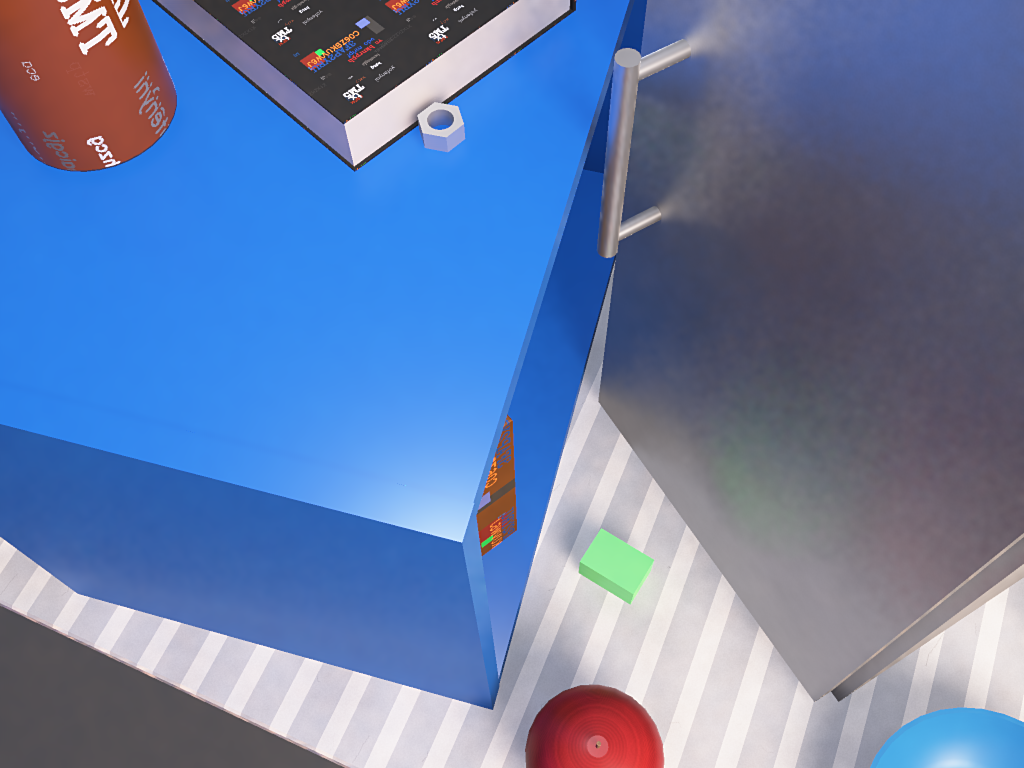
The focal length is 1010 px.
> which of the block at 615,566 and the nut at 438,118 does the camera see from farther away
the block
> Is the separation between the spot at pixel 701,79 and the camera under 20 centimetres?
no
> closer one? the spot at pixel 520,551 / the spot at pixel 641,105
the spot at pixel 641,105
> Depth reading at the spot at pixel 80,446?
39.9 centimetres
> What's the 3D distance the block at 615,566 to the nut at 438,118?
34.1 centimetres
